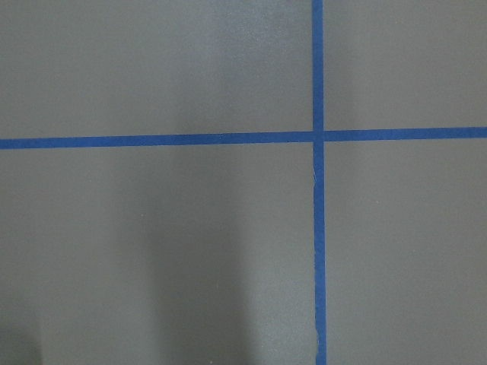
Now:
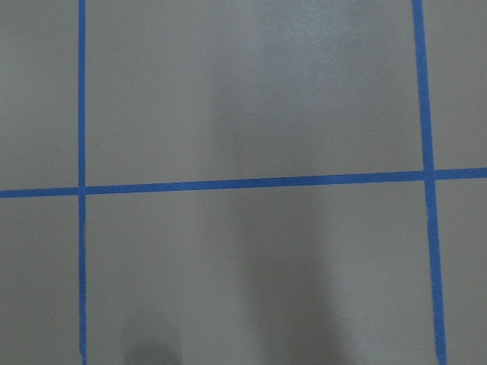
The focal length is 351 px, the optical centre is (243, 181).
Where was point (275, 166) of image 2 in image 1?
[154, 121]
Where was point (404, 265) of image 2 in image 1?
[288, 232]
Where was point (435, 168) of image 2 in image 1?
[325, 129]
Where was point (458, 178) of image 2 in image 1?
[347, 140]
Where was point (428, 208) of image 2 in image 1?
[316, 172]
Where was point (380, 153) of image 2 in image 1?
[269, 111]
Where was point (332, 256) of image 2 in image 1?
[214, 223]
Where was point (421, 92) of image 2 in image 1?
[315, 45]
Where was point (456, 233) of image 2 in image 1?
[342, 199]
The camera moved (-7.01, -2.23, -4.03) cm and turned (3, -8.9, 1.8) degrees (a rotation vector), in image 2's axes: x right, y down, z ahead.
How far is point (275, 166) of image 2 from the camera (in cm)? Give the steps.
Match in image 1: (154, 121)
Lens distortion: small
Corrected for the turn = (154, 121) rotated by (-3, 8.9, -1.8) degrees = (209, 143)
Disparity in x = 209 - 275 = -66 px
Pixels from centre = 209 - 243 = -34 px
Depth = (focal length * move right - pixels from centre * move ahead) / disparity = (351 * (-7.01) - (-34) * (-4.03)) / (-66) = (-2460.51 - 137.02) / (-66) = -2597.53 / (-66) = 39.4 cm
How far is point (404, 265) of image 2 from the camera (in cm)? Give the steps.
Match in image 1: (288, 232)
Lens distortion: small
Corrected for the turn = (288, 232) rotated by (-3, 8.9, -1.8) degrees = (348, 251)
Disparity in x = 348 - 404 = -56 px
Pixels from centre = 348 - 243 = 105 px
Depth = (focal length * move right - pixels from centre * move ahead) / disparity = (351 * (-7.01) - 105 * (-4.03)) / (-56) = (-2460.51 - (-423.15)) / (-56) = -2037.36 / (-56) = 36.4 cm
